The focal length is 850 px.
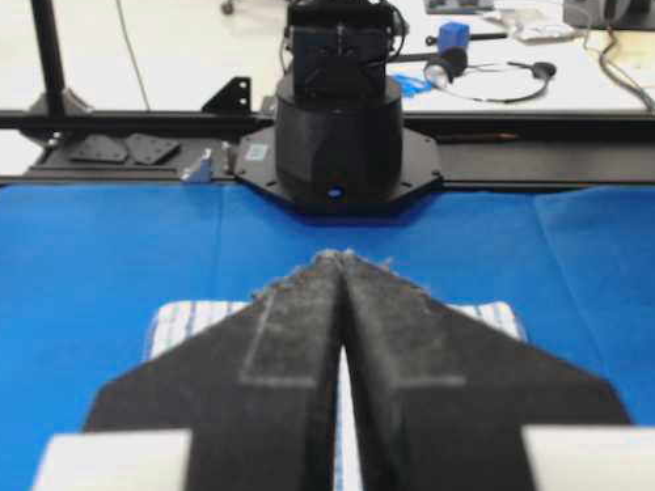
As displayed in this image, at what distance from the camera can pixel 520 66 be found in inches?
45.94

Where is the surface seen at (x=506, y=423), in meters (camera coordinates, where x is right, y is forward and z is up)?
(0.017, 0.079, -0.016)

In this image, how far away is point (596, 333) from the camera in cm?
62.5

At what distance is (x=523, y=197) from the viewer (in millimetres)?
812

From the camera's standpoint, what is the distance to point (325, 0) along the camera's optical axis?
69.4 cm

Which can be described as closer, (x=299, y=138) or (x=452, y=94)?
(x=299, y=138)

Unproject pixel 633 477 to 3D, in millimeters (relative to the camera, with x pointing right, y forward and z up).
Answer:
(26, 72, -20)

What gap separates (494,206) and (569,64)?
0.475 meters

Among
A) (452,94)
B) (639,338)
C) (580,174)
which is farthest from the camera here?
(452,94)

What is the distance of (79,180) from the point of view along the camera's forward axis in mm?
819

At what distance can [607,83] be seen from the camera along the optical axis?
111.3 centimetres

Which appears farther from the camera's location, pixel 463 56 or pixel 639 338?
pixel 463 56

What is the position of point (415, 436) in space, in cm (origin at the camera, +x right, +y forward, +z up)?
(0.8, 7.8, -1.7)

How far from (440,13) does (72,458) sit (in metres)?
1.399

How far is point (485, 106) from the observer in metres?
1.033

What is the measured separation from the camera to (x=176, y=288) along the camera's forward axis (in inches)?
26.01

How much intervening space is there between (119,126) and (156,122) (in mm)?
40

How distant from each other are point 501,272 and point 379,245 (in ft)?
0.343

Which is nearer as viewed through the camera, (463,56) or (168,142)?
(168,142)

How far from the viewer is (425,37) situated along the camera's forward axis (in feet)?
4.205

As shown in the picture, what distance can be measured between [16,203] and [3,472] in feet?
1.124

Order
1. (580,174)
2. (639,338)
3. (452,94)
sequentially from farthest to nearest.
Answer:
(452,94) → (580,174) → (639,338)

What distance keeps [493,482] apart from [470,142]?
86.5 centimetres
